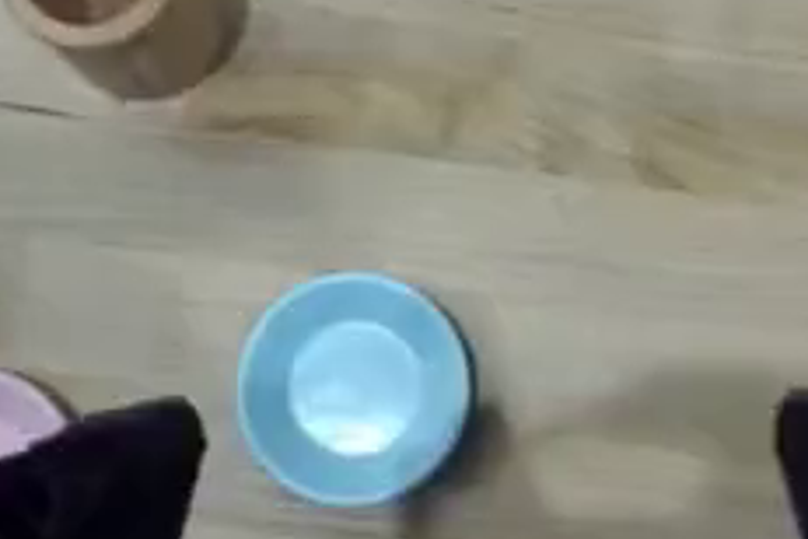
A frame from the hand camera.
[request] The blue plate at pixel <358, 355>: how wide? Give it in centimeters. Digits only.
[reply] 7.8
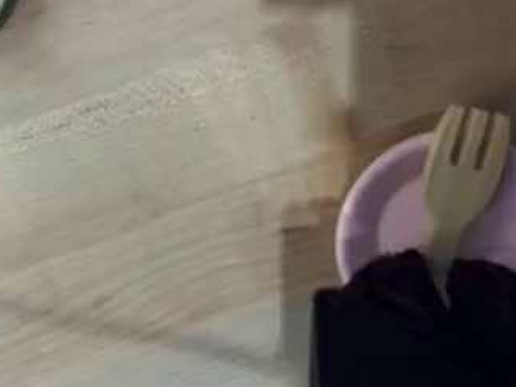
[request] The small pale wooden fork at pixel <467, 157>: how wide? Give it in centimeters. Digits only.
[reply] 2.4
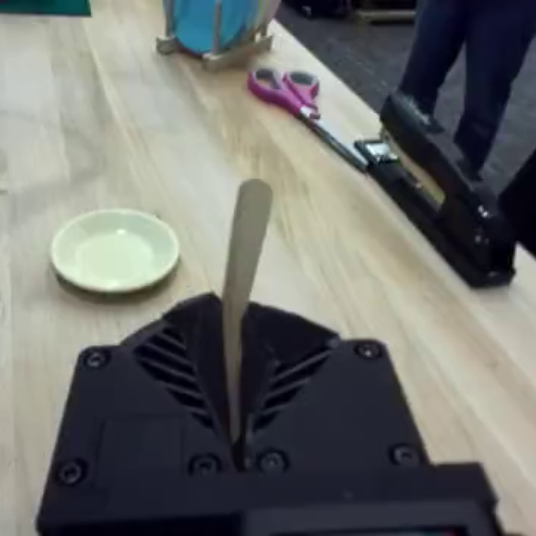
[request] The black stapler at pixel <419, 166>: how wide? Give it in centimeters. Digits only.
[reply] 5.5
